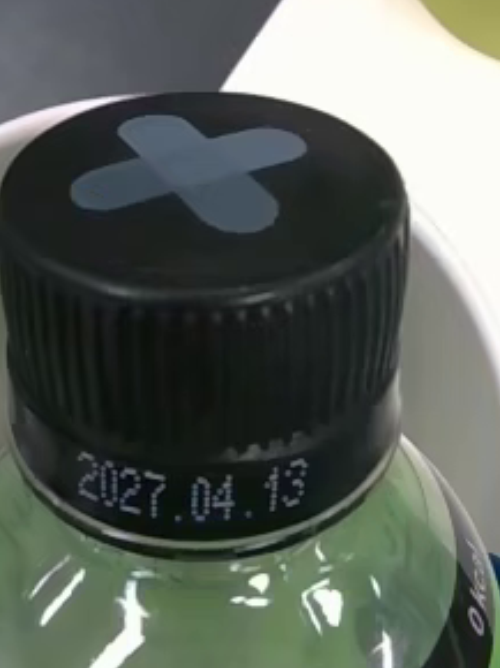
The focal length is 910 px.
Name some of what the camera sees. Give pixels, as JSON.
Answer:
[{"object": "bottle", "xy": [208, 512]}]

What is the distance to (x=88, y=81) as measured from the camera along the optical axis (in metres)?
1.197

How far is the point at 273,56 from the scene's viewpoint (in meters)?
0.465

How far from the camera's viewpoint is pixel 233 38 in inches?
46.94

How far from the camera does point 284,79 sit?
0.466 meters

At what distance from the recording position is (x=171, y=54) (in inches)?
47.04

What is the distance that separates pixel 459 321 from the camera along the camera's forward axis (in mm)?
255
